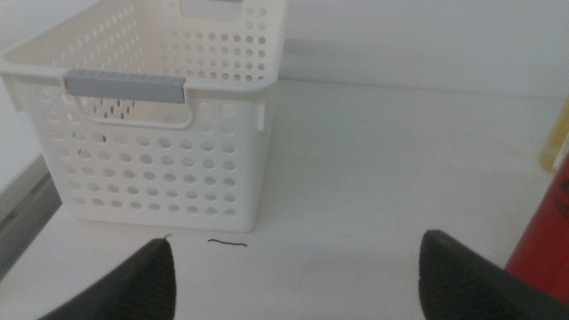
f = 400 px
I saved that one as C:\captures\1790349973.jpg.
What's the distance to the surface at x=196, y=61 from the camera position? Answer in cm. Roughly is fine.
About 52 cm.
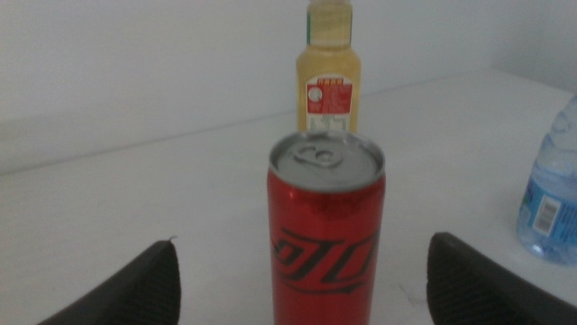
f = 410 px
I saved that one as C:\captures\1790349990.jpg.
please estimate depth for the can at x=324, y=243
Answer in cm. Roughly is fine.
17 cm from the camera.
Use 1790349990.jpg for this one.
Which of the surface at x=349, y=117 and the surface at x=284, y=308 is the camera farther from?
Probably the surface at x=349, y=117.
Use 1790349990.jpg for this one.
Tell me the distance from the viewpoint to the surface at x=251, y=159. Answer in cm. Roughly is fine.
Close to 50 cm.
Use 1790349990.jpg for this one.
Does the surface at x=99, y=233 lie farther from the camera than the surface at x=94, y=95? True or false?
false
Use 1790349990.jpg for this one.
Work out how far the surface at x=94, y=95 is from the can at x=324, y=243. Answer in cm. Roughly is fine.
Roughly 43 cm.
